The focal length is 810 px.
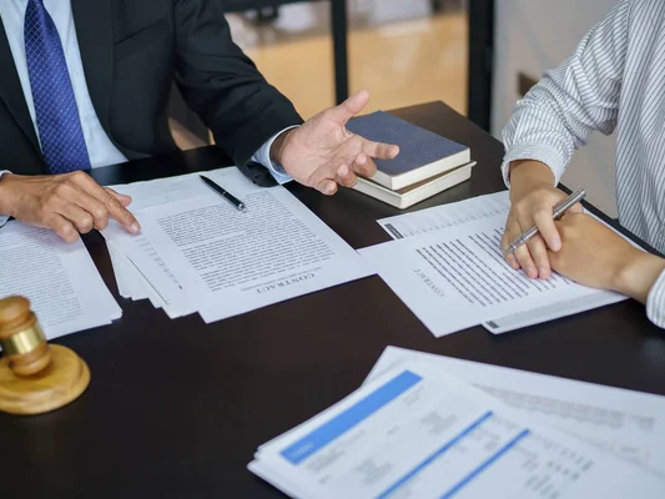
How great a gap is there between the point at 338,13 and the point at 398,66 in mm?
490

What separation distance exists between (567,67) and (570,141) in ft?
0.45

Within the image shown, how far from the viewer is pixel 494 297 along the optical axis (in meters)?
1.09

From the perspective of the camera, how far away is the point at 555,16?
9.78 feet

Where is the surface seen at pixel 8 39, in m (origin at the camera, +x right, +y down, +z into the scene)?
(-0.64, -0.41, 1.57)

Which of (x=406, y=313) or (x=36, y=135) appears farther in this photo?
(x=36, y=135)

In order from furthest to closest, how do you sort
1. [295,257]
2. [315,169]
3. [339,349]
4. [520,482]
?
[315,169]
[295,257]
[339,349]
[520,482]

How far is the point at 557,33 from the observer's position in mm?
2992

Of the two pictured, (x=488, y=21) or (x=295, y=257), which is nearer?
(x=295, y=257)

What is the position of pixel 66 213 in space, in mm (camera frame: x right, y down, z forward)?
(-417, -56, 1256)

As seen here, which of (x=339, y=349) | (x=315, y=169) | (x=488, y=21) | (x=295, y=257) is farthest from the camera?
(x=488, y=21)

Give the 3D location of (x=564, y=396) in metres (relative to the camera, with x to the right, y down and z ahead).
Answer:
(0.26, 0.16, 0.90)

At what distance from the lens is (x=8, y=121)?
1.59 metres

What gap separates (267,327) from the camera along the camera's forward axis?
105 centimetres

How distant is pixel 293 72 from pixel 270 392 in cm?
282

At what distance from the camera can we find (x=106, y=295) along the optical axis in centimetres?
112

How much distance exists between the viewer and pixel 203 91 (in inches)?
70.3

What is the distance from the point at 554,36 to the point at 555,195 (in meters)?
1.97

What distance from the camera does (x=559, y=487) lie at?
77 centimetres

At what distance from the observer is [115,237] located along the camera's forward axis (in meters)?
1.27

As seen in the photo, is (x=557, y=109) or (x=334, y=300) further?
(x=557, y=109)

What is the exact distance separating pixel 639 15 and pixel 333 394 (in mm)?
938

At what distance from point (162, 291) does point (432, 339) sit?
38 centimetres
